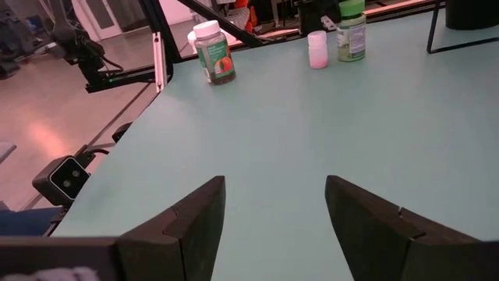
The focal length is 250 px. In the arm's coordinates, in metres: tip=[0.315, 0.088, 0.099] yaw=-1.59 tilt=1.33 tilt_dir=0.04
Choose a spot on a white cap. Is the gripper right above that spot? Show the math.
White cap: pixel (207, 28)
Going straight down, the gripper lands: below the image
Offset right in the image ≈ -0.093 m
Offset up in the image ≈ 0.432 m
Image right, in the arm's axes = (cos(yaw), sin(yaw)) = (cos(-1.59), sin(-1.59)) = (-0.019, -1.000)
Image up, in the arm's axes = (-sin(yaw), cos(yaw)) = (1.000, -0.019)
Move = offset right * image right + offset up * image up = -0.093 * (-0.019, -1.000) + 0.432 * (1.000, -0.019) = (0.434, 0.085) m
New position = tip + move = (0.315, 0.088) + (0.434, 0.085) = (0.749, 0.173) m
Distance to move = sqrt(0.434^2 + 0.085^2) = 0.442 m
Lined up (within 0.02 m)? 0.442 >= 0.02, so no
